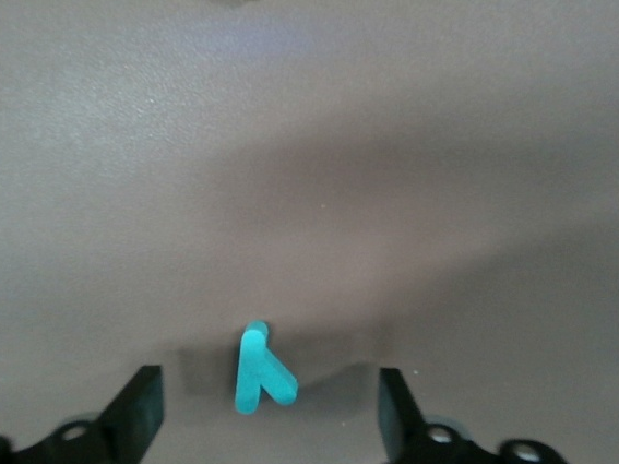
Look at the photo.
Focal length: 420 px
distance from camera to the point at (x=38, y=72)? 13.7 centimeters
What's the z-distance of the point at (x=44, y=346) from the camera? 16.0 centimeters
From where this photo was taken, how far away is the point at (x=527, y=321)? 15.4 centimeters
